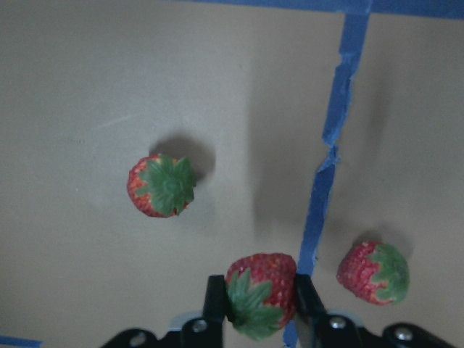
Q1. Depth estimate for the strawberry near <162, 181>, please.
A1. It's 14.8 cm away.

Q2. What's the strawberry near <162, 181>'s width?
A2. Just about 3.0 cm.

